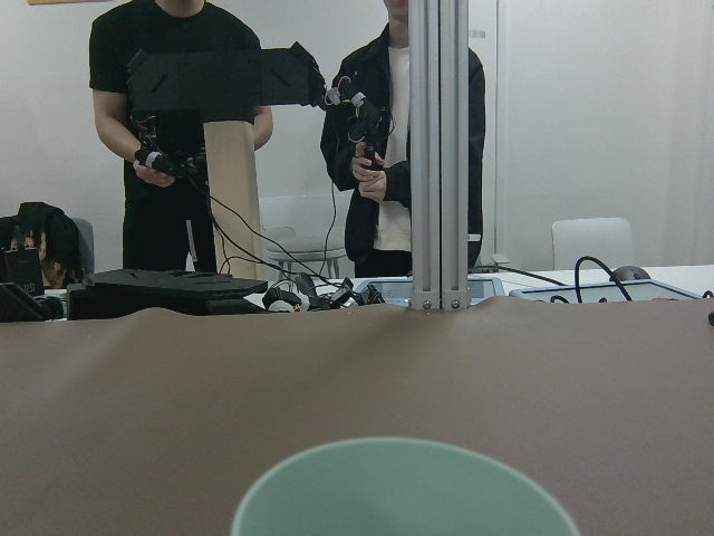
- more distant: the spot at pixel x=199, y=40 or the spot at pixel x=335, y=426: The spot at pixel x=199, y=40.
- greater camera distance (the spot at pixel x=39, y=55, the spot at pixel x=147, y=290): The spot at pixel x=39, y=55.
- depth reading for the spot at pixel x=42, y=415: 38.5 cm.
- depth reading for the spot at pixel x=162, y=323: 60.4 cm.
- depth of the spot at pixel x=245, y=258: 122.5 cm.
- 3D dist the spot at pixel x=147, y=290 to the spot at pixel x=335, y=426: 42.8 cm.
